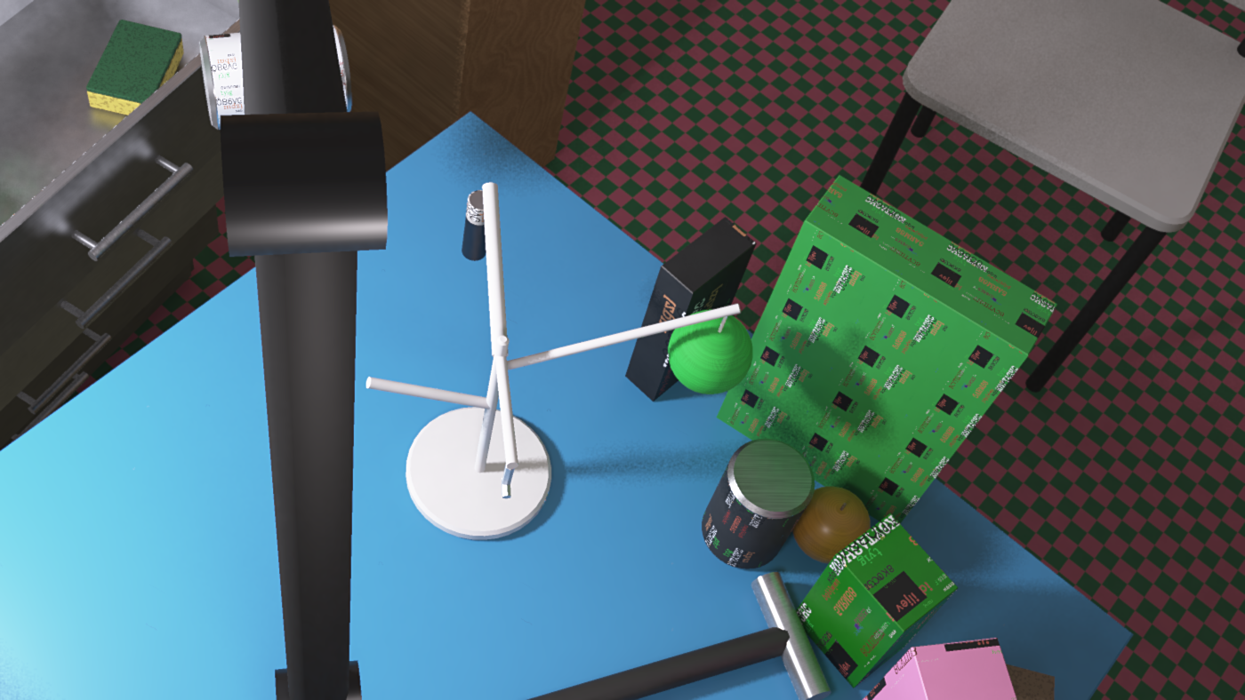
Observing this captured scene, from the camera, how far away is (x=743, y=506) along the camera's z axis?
1.17 m

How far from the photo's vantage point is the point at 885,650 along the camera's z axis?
114.1 centimetres

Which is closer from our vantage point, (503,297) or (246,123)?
(246,123)

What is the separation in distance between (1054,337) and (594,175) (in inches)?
31.95

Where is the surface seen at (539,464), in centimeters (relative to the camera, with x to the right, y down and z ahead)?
(-7.3, 10.0, 126.2)

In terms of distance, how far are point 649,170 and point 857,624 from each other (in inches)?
54.82

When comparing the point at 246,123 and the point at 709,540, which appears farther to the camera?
the point at 709,540

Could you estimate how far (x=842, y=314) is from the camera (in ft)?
3.72

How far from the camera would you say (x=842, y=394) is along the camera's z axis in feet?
3.95

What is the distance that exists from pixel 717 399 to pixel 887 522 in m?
0.25

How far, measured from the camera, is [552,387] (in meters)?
1.32

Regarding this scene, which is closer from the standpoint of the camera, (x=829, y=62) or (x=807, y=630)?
(x=807, y=630)

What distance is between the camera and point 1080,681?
4.108 feet

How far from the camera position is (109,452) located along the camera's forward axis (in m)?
1.22

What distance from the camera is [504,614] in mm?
1197

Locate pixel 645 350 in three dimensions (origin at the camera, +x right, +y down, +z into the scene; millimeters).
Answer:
(20, 0, 1289)

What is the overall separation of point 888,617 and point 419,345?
49.3 cm

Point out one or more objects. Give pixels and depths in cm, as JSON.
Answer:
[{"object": "can", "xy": [757, 503], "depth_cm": 116.7}, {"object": "battery", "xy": [474, 228], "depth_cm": 117.5}]
